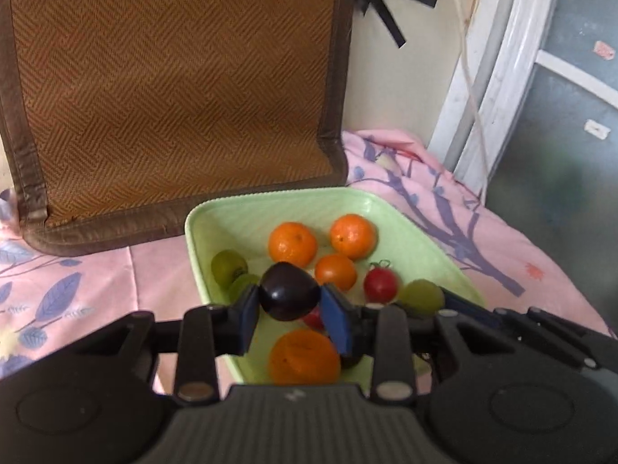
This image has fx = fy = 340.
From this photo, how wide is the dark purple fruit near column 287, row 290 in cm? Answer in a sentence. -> The physical width of the dark purple fruit near column 287, row 290 comes out to 2.7 cm.
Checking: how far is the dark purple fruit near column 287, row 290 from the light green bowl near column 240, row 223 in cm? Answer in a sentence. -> The distance from the dark purple fruit near column 287, row 290 to the light green bowl near column 240, row 223 is 12.2 cm.
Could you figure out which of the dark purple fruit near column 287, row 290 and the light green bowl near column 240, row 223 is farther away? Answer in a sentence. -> In terms of distance to the camera, between the dark purple fruit near column 287, row 290 and the light green bowl near column 240, row 223 the larger belongs to the light green bowl.
